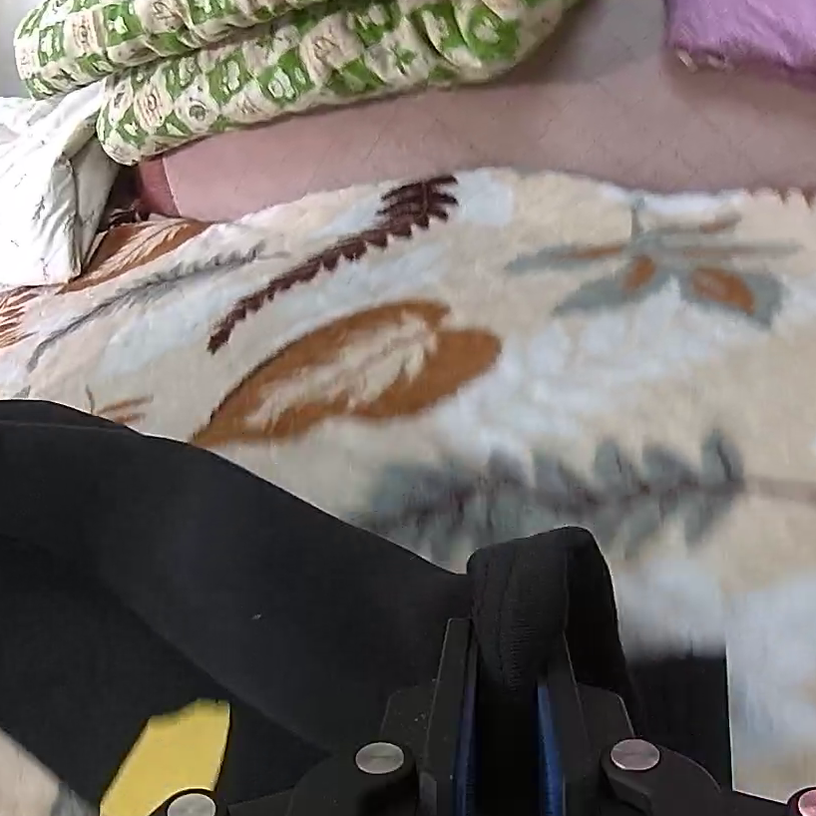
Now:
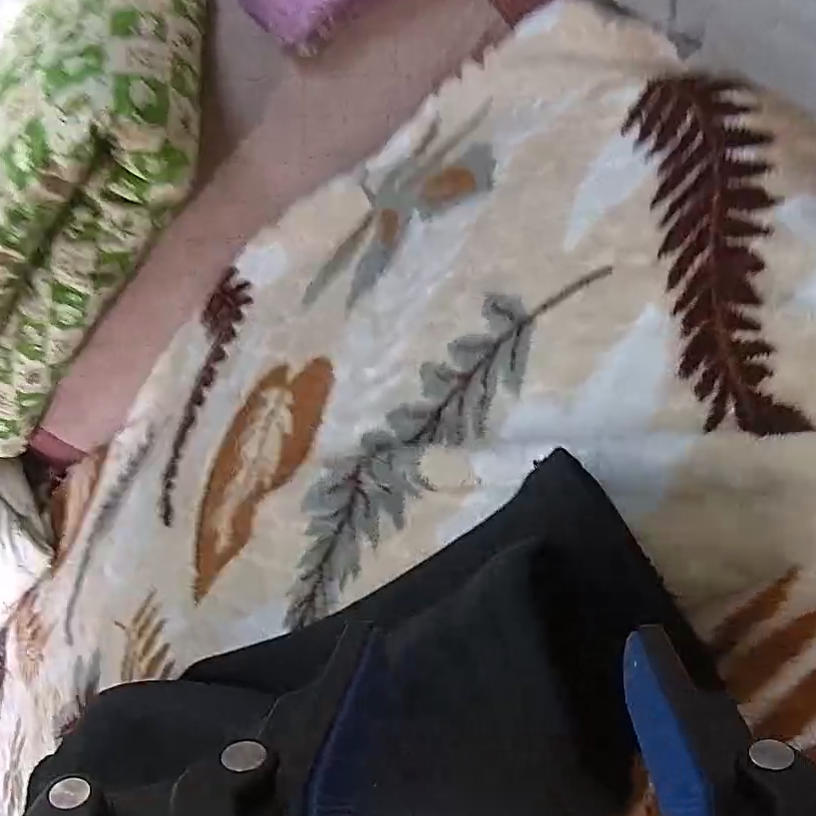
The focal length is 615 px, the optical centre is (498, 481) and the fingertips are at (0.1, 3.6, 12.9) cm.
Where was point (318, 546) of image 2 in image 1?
[367, 516]
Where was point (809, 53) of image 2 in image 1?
out of view
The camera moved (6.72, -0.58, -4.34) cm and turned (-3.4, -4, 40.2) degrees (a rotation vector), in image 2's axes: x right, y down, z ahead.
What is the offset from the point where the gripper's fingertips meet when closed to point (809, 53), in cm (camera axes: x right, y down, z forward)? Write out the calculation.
Match in image 1: out of view, so can't triangulate
Depth ≈ 13.6 cm
Right of the camera ≈ 9.5 cm
Down from the camera ≈ -13.1 cm
Offset = (right, down, depth) - fingertips = (9.5, -13.1, 13.6) - (0.1, 3.6, 12.9) = (9.4, -16.7, 0.7) cm
If I closed now, would that point be between the fingertips? no
